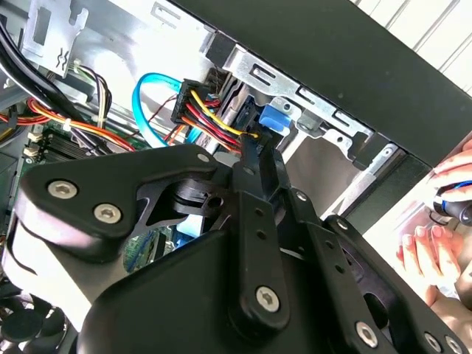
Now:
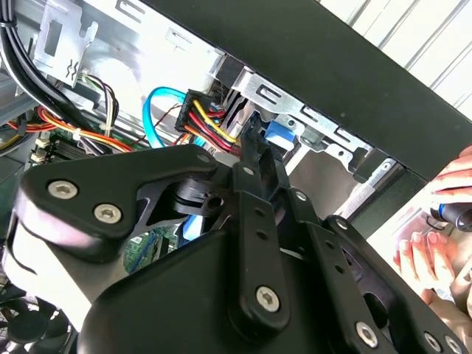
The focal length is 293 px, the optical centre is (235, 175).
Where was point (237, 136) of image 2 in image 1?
[232, 124]
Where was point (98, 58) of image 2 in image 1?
[91, 49]
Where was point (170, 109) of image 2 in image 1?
[166, 102]
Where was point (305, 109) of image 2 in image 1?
[301, 90]
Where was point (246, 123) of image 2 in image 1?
[241, 109]
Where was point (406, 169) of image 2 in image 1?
[409, 155]
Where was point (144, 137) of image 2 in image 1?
[139, 131]
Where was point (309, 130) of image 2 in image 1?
[306, 115]
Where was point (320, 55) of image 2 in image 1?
[316, 31]
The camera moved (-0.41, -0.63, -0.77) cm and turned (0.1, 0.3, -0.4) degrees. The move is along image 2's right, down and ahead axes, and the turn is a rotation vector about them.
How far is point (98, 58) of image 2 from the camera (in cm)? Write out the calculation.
Match in image 1: (91, 49)
Lens distortion: small
With the camera's turn undone = (91, 49) rotated by (-0.1, -0.3, 0.4) degrees = (90, 48)
Parallax in y = 48 - 58 = -10 px
Pixels from centre = 48 - 175 = -127 px
Depth = (focal length · move down - pixels from centre · move ahead) / parallax = (293 · (-0.63) - (-127) · (-0.77)) / (-10) = (-184.59 - 97.79) / (-10) = -282.38 / (-10) = 28.2 cm
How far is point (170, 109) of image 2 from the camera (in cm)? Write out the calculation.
Match in image 1: (166, 102)
Lens distortion: small
With the camera's turn undone = (166, 102) rotated by (-0.1, -0.3, 0.4) degrees = (165, 102)
Parallax in y = 102 - 109 = -7 px, too small to triangulate
Depth ≈ 31.3 cm
